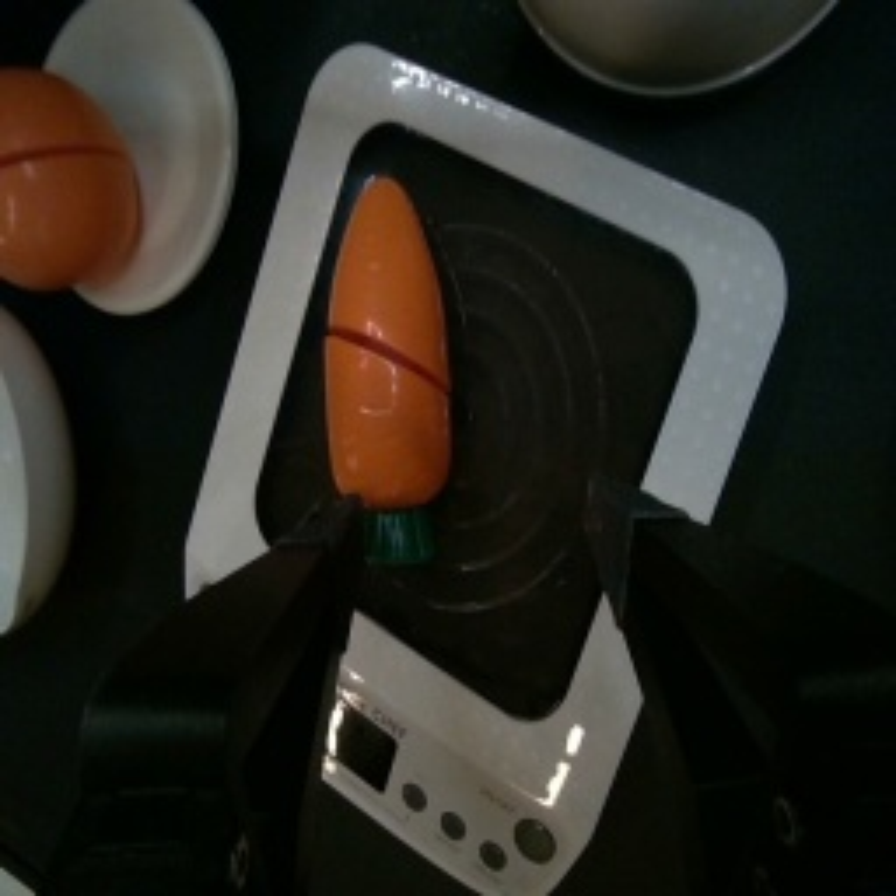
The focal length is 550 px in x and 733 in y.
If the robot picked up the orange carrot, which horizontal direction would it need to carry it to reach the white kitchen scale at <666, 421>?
Right
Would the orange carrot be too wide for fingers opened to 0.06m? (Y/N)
N
